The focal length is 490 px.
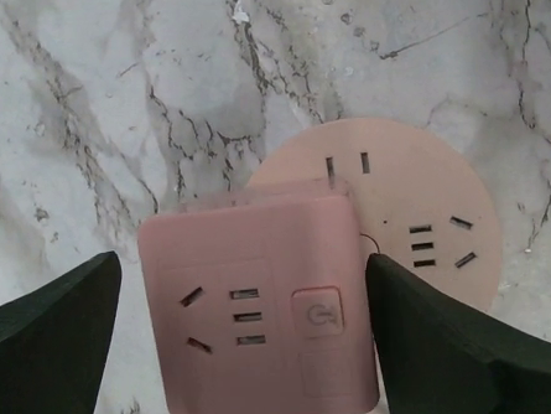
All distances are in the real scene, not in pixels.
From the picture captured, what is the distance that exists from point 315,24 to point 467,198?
94 mm

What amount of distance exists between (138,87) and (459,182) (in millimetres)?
144

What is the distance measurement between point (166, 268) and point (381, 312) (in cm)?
5.9

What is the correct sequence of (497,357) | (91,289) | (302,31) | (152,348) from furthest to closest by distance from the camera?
1. (152,348)
2. (302,31)
3. (91,289)
4. (497,357)

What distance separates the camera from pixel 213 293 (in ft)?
0.421

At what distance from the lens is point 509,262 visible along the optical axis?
20.1cm

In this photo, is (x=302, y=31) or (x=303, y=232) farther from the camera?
(x=302, y=31)

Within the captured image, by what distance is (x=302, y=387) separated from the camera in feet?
0.420

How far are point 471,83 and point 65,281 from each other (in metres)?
0.166

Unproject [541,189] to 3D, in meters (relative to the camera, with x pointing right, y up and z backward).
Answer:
(0.107, 0.007, -0.196)

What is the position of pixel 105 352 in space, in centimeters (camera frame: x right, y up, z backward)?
(-4.7, -4.1, -13.4)

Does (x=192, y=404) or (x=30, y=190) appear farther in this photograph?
(x=30, y=190)

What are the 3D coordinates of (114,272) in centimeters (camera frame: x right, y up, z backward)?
(-4.7, -1.9, -14.1)

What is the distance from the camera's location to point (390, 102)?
20.1 cm

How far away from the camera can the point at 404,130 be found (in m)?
0.192

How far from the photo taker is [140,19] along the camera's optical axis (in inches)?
8.43

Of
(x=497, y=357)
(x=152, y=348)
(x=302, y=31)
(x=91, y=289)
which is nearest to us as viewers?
(x=497, y=357)

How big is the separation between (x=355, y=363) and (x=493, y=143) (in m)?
0.119

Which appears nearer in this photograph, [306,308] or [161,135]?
[306,308]

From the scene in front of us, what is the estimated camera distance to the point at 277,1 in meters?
0.204

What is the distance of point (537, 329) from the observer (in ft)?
0.665

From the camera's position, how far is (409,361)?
10.7cm

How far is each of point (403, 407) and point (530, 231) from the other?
12.0 cm
